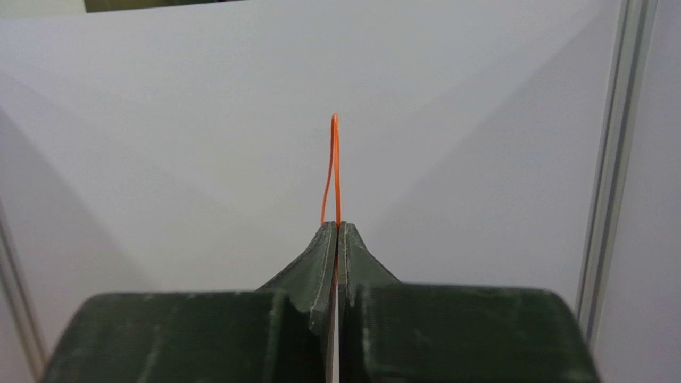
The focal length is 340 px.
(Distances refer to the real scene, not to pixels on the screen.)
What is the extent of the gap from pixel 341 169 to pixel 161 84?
36.4 centimetres

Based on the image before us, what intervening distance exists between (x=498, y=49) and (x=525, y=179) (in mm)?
224

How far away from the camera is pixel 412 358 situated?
30mm

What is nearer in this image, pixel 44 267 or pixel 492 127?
pixel 492 127

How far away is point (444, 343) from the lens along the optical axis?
0.031 m

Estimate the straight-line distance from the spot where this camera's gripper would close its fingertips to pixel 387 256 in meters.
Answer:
0.543

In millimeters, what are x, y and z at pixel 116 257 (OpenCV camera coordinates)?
(-474, 146, 736)

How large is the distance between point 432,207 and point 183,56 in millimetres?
522

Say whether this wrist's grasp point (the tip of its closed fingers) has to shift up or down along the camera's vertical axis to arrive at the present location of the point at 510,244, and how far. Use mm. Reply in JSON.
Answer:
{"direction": "down", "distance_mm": 85}

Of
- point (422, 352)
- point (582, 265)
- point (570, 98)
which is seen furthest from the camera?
point (582, 265)

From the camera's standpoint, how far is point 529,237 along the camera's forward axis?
626 millimetres

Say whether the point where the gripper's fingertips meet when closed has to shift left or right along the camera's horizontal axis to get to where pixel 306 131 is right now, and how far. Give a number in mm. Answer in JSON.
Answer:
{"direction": "left", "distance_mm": 52}

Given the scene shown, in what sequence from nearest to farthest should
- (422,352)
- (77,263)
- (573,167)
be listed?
1. (422,352)
2. (573,167)
3. (77,263)

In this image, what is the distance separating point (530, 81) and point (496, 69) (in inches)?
2.21

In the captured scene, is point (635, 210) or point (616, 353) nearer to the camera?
point (635, 210)

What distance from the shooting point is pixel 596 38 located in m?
0.508

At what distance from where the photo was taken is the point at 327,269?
0.093m

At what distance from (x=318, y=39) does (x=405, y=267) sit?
0.446m

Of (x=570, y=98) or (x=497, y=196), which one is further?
(x=497, y=196)

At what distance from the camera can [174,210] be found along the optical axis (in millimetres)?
692

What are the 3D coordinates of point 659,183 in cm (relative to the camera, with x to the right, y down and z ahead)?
(51.8, -1.0, 54.4)

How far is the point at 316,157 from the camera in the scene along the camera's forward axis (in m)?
0.631

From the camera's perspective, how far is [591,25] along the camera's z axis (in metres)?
0.504

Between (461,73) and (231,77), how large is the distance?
1.282ft

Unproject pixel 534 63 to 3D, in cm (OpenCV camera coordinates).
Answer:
(31.0, -19.9, 53.1)

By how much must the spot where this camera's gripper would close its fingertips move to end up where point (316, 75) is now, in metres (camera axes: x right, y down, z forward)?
(-0.032, -0.212, 0.435)

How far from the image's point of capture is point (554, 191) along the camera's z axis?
593 mm
